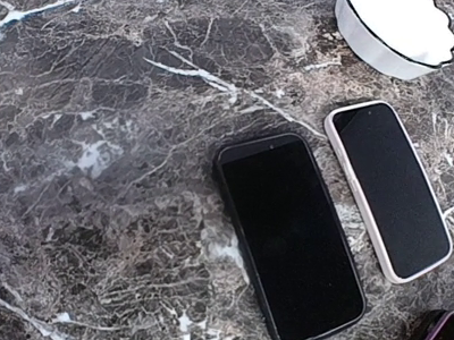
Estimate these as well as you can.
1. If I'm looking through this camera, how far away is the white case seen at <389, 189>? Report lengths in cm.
29.2 centimeters
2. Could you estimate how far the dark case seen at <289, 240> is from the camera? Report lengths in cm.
26.2 centimeters
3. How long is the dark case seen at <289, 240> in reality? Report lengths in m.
0.147 meters
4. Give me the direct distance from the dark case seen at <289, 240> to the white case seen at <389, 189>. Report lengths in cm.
10.1 centimeters
